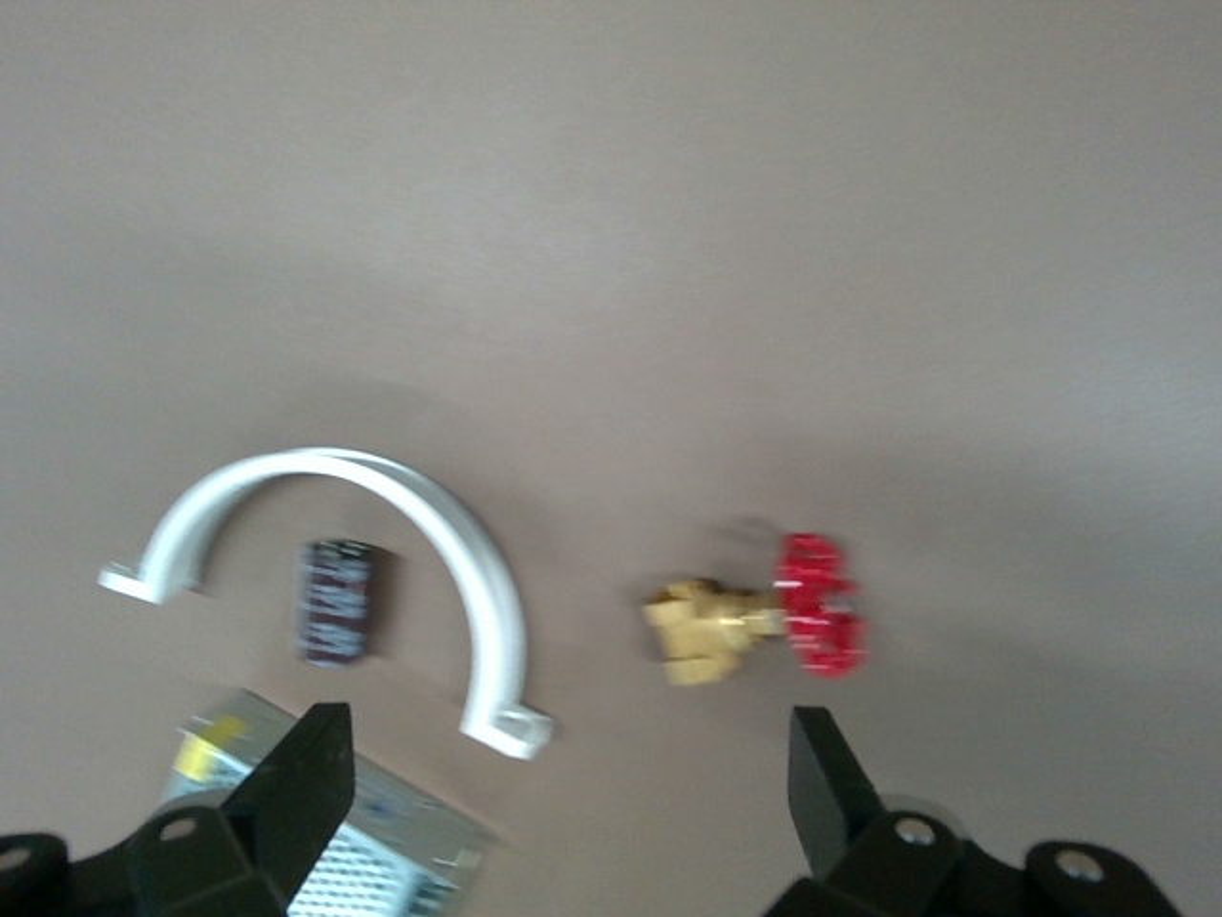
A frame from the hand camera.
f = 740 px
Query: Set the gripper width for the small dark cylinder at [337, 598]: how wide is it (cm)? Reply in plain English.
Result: About 2.8cm.
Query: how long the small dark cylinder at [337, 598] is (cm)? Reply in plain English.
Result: My estimate is 5.0cm.
